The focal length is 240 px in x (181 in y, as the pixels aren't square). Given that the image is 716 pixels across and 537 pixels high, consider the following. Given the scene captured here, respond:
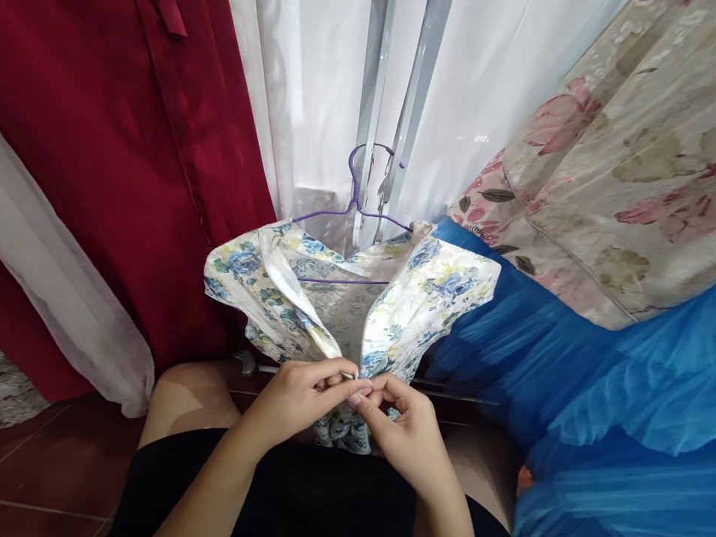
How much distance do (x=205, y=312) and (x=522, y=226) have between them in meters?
0.68

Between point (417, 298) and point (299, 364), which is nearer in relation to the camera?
point (299, 364)

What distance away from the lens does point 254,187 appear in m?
0.48

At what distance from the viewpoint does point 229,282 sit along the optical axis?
12.90 inches

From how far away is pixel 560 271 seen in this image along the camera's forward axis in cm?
31.4

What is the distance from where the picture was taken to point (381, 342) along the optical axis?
27.0 cm

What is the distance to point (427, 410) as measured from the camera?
0.24 meters

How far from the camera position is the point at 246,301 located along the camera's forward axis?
0.34 meters

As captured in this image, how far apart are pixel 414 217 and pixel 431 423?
519 mm

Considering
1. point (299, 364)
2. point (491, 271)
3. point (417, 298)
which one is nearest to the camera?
point (299, 364)

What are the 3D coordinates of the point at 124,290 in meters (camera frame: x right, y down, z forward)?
(-0.357, 0.044, 0.365)

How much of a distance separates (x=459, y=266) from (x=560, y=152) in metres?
0.30

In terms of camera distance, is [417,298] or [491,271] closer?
[417,298]

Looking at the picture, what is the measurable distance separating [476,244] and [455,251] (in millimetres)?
210

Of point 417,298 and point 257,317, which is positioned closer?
point 417,298

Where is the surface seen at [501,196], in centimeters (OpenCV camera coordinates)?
(25.6, -17.2, 42.6)

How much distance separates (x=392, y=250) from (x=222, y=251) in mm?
228

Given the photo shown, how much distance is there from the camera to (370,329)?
0.881 ft

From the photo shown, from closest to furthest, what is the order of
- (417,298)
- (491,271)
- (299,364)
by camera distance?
1. (299,364)
2. (417,298)
3. (491,271)

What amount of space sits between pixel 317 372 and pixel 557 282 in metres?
0.33

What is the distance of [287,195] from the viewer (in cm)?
55.3

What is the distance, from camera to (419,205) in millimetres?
570

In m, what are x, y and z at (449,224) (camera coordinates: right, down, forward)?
(0.189, -0.121, 0.495)
